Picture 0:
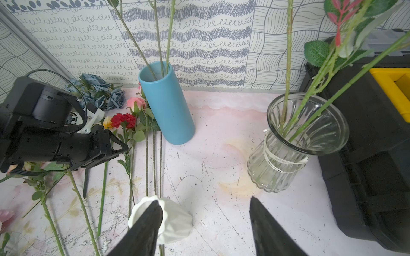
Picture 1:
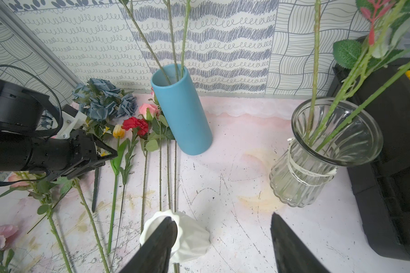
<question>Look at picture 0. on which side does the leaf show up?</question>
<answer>Right</answer>
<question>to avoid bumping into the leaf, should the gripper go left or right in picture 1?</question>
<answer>Left</answer>
